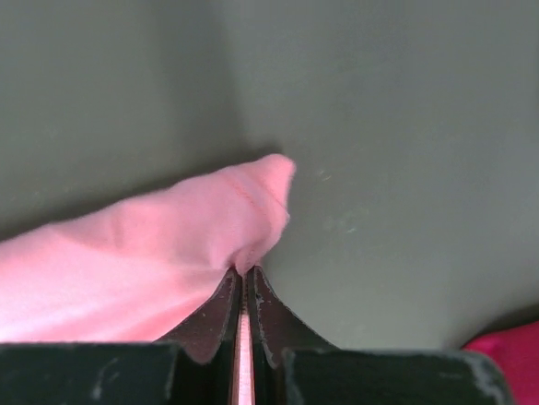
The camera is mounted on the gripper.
Would a gripper starting at the left edge of the image have less or more risk of hitting the pink cloth at (x=121, y=272) than one at the right edge? more
If this photo were rotated a quarter turn clockwise, which part would the pink cloth at (x=121, y=272) end up in, bottom or top? top
